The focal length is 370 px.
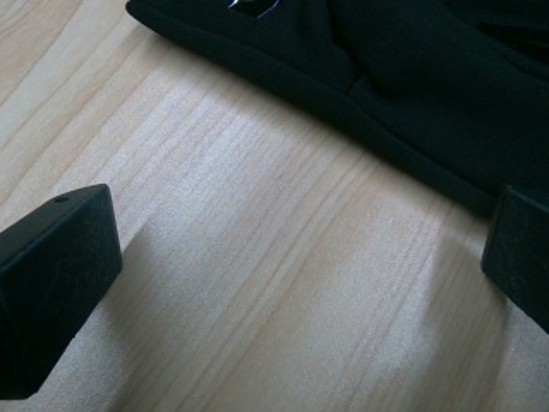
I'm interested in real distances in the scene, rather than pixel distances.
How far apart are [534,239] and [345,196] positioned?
0.045 metres

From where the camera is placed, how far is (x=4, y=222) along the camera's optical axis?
101 mm

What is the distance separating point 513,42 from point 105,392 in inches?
5.72

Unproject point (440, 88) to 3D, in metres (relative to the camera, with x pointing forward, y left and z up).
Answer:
(0.098, -0.044, 0.031)

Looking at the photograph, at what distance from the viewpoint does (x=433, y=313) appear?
0.301 ft

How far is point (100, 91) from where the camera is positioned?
0.383 feet

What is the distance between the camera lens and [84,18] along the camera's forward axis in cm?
12.8

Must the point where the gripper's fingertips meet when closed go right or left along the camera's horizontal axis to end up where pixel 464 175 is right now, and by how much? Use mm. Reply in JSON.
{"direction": "right", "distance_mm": 36}

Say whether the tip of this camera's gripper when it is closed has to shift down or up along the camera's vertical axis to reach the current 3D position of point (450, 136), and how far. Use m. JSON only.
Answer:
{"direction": "up", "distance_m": 0.020}

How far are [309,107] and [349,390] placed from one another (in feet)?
0.240

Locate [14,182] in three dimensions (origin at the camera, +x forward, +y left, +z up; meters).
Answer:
(0.105, 0.074, 0.007)

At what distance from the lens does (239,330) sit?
0.090 metres

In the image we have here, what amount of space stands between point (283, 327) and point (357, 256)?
0.026m

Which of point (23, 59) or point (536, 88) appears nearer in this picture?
point (536, 88)

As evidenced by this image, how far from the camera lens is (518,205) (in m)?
0.074

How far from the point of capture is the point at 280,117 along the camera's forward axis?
0.113 metres

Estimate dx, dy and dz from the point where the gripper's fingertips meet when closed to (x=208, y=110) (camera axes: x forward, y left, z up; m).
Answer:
(0.003, 0.031, 0.031)

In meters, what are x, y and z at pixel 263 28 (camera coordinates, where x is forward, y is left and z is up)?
(0.108, 0.003, 0.052)

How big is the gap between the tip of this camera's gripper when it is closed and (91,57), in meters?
0.087

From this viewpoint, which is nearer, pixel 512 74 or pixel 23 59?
pixel 512 74

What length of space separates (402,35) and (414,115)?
0.075 feet

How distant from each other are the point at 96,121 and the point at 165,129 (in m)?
0.021

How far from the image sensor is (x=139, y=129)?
11.1 cm

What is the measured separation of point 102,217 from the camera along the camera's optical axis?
0.078 m

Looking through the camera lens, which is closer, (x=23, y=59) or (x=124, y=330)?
(x=124, y=330)
